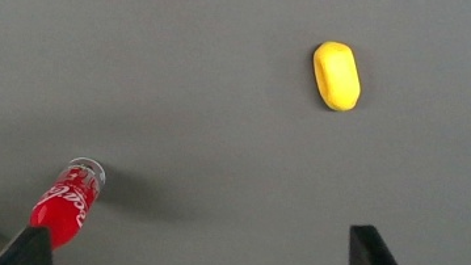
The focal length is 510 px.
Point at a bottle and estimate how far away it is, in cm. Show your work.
Location: (61, 209)
Edge pixels: (53, 187), (86, 215)
Size in pixels = √((86 − 53)² + (215 − 187)²) = 43 px
Actual size ≈ 4.7 cm
Depth = focal length × actual size / size in pixels = 510 × 4.7 / 43 = 55.7 cm
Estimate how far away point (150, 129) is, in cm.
62.1
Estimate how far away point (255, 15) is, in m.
0.596
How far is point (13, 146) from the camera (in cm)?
62.3
